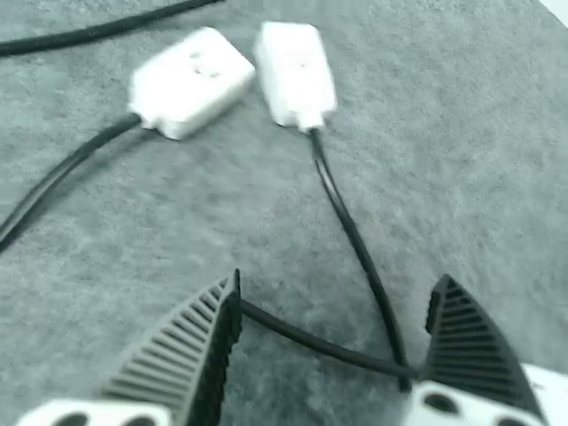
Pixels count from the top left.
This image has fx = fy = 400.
**Question:** please estimate depth for the spot at <135, 128>
[A] 17cm
[B] 37cm
[C] 8cm
**Answer:** A

**Question:** I'm wondering how far the spot at <418, 337> is from the spot at <312, 185>.
[A] 9cm
[B] 15cm
[C] 26cm
[D] 46cm
**Answer:** A

**Question:** Need the farther of the spot at <168, 356> and the spot at <551, 386> from the camera.
[A] the spot at <551, 386>
[B] the spot at <168, 356>
**Answer:** A

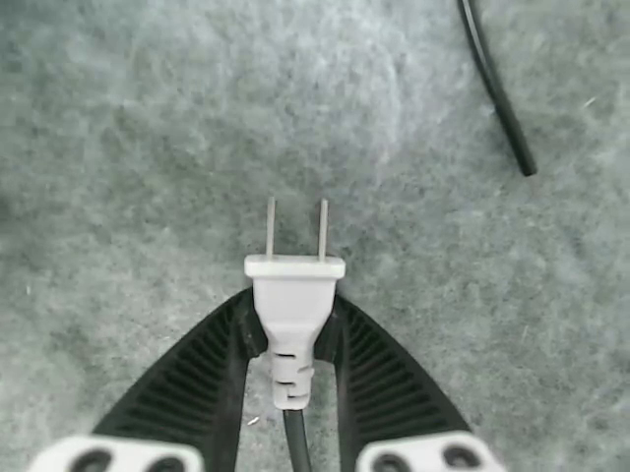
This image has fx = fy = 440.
**Question:** please estimate depth for the white two-prong plastic plug located at <293, 280>
[A] 11cm
[B] 15cm
[C] 7cm
[D] 5cm
**Answer:** A

**Question:** I'm wondering how far the grey felt-like table cover located at <129, 118> is from the white two-prong plastic plug located at <293, 280>.
[A] 9cm
[B] 5cm
**Answer:** B

**Question:** Need the farther of the grey felt-like table cover located at <129, 118> and the spot at <137, 420> from the camera.
[A] the grey felt-like table cover located at <129, 118>
[B] the spot at <137, 420>
**Answer:** A

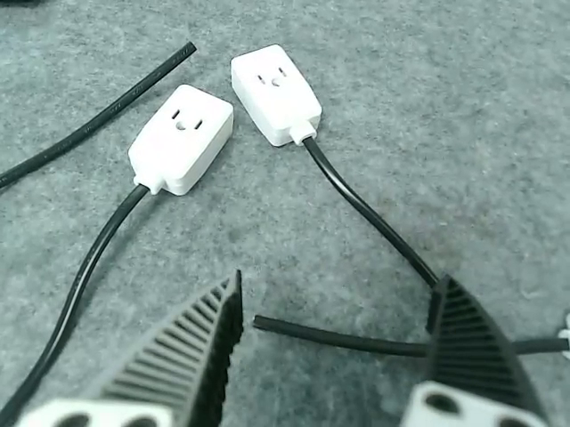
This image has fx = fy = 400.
**Question:** please estimate depth for the spot at <67, 394>
[A] 15cm
[B] 5cm
[C] 9cm
**Answer:** A

**Question:** I'm wondering how far the spot at <552, 337> is from the spot at <67, 394>.
[A] 20cm
[B] 11cm
**Answer:** A

**Question:** Need the farther of the spot at <552, 337> and the spot at <514, 200> from the camera.
[A] the spot at <552, 337>
[B] the spot at <514, 200>
**Answer:** B

